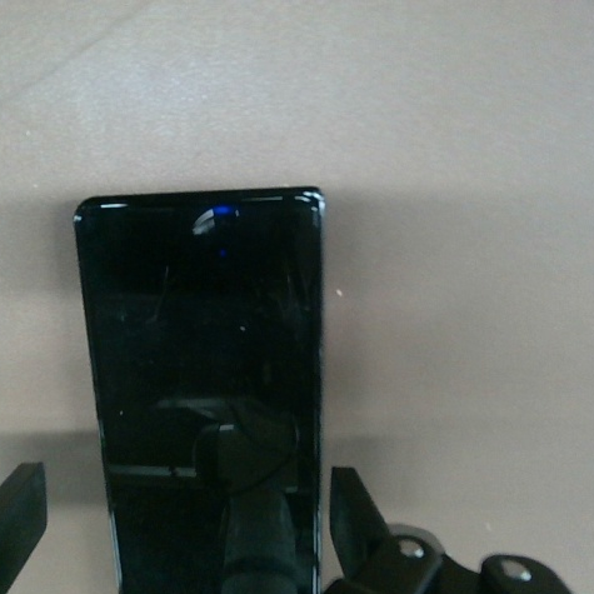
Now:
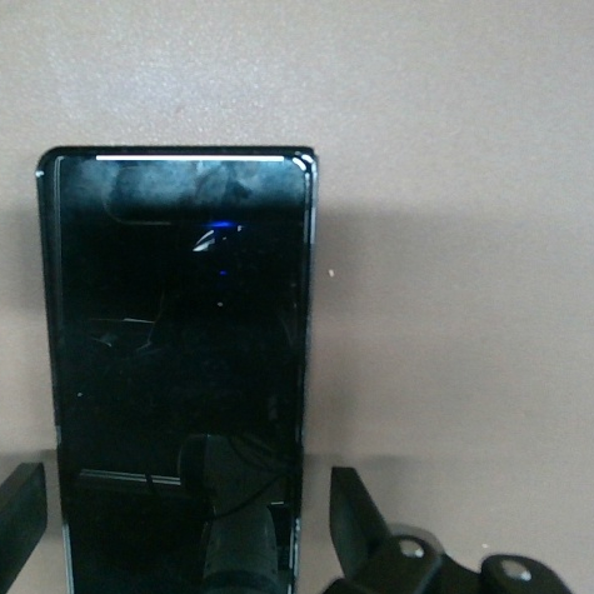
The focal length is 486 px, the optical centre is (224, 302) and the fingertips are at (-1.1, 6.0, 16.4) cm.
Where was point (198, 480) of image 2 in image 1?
[212, 472]
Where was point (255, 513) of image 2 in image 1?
[270, 499]
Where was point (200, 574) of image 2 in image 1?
[222, 561]
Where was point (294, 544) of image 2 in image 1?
[314, 526]
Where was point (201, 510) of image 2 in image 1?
[219, 499]
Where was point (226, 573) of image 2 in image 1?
[245, 560]
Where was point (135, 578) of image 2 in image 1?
[171, 566]
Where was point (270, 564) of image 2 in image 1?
[288, 549]
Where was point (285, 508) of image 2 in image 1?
[300, 494]
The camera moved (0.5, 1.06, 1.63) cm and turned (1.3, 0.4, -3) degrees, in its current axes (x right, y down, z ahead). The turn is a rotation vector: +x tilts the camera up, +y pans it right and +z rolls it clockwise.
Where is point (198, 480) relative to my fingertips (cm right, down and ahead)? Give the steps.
Same point in image 1: (212, 472)
Lens distortion: small
Without the rotation = (212, 472) rotated by (-1.3, -0.4, 3) degrees = (199, 484)
Parallax in y = 484 - 480 = 4 px, too small to triangulate
Estimated depth ≈ 14.2 cm
Right of the camera = (x - centre x) · depth / focal length = (198 - 224) · 14.2 / 486 = -0.8 cm
Down from the camera = (y - centre y) · depth / focal length = (480 - 302) · 14.2 / 486 = 5.2 cm
From the fingertips = (right, down, depth) - fingertips = (-0.8, 5.2, 14.2) - (-1.1, 6.0, 16.4) = (0.3, -0.8, -2.2) cm
Would the fingertips close on that exact spot? yes
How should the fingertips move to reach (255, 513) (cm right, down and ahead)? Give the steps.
Same point in image 1: (270, 499)
Lens distortion: small
Without the rotation = (270, 499) rotated by (-1.3, -0.4, 3) degrees = (256, 514)
Parallax in x = 256 - 255 = 1 px, too small to triangulate
Estimated depth ≈ 14.4 cm
Right of the camera = (x - centre x) · depth / focal length = (255 - 224) · 14.4 / 486 = 0.9 cm
Down from the camera = (y - centre y) · depth / focal length = (513 - 302) · 14.4 / 486 = 6.3 cm
From the fingertips = (right, down, depth) - fingertips = (0.9, 6.3, 14.4) - (-1.1, 6.0, 16.4) = (2.0, 0.3, -2.0) cm
Would the fingertips close on that exact spot? yes
